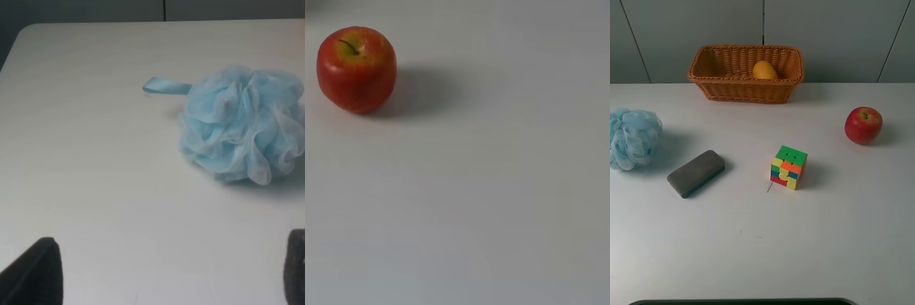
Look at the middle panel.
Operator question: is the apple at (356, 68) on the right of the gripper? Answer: no
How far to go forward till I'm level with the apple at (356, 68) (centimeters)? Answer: 32.9 cm
